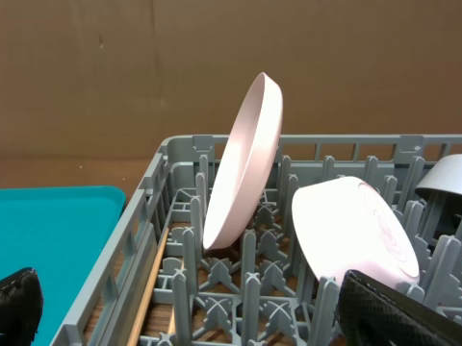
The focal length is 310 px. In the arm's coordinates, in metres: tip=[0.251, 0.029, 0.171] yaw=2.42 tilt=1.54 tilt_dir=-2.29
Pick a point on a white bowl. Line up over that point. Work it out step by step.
White bowl: at (355, 235)
Spot straight below the gripper: below the image
Offset right in the image ~ 0.117 m
Offset up in the image ~ 0.111 m
Image right, in the arm's axes = (cos(yaw), sin(yaw)) = (cos(2.42), sin(2.42)) = (-0.751, 0.661)
Image up, in the arm's axes = (-sin(yaw), cos(yaw)) = (-0.661, -0.751)
Move = offset right * image right + offset up * image up = 0.117 * (-0.751, 0.661) + 0.111 * (-0.661, -0.751) = (-0.161, -0.006) m
Goal = tip + move = (0.251, 0.029) + (-0.161, -0.006) = (0.090, 0.023) m
Distance to move = sqrt((-0.161)**2 + (-0.006)**2) = 0.161 m
Lined up before moving (within 0.02 m)? 0.161 >= 0.02, so no
